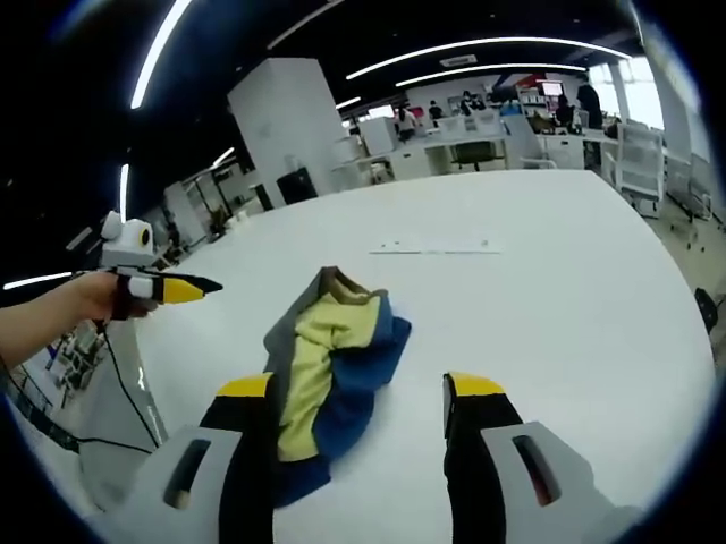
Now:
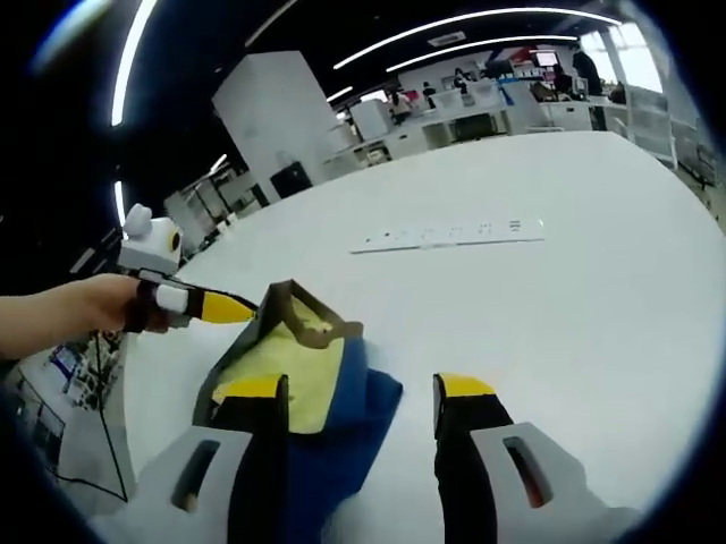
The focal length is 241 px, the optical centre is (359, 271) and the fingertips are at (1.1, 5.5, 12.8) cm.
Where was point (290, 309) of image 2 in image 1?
[335, 285]
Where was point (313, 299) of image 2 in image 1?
[348, 280]
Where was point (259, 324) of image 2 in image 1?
[316, 292]
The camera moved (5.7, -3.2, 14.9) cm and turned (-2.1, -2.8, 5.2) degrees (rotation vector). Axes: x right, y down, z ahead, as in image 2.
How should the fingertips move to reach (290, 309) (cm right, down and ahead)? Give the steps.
In image 1: (335, 285)
Lens distortion: small
With the camera's turn undone = (335, 285) rotated by (2.1, 2.8, -5.2) degrees = (348, 278)
Parallax in x = 348 - 290 = 58 px
Pixels from centre = 348 - 359 = -11 px
Depth = (focal length · move right - pixels from centre · move ahead) / parallax = (241 · 5.7 - (-11) · 14.9) / 58 = (1373.7 - (-163.9)) / 58 = 1537.6 / 58 = 26.5 cm
Right of the camera ≈ -7.8 cm
Down from the camera ≈ 4.4 cm
Offset = (right, down, depth) - fingertips = (-7.8, 4.4, 26.5) - (1.1, 5.5, 12.8) = (-8.9, -1.1, 13.7) cm
Between the fingers? no
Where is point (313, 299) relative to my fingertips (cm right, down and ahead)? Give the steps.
In image 1: (348, 280)
Lens distortion: small
With the camera's turn undone = (348, 280) rotated by (2.1, 2.8, -5.2) degrees = (360, 272)
Parallax in x = 360 - 313 = 47 px
Pixels from centre = 360 - 359 = 1 px
Depth = (focal length · move right - pixels from centre · move ahead) / parallax = (241 · 5.7 - 1 · 14.9) / 47 = (1373.7 - 14.9) / 47 = 1358.8 / 47 = 28.9 cm
Right of the camera ≈ -5.6 cm
Down from the camera ≈ 3.5 cm
Offset = (right, down, depth) - fingertips = (-5.6, 3.5, 28.9) - (1.1, 5.5, 12.8) = (-6.7, -2.0, 16.1) cm
Between the fingers? no
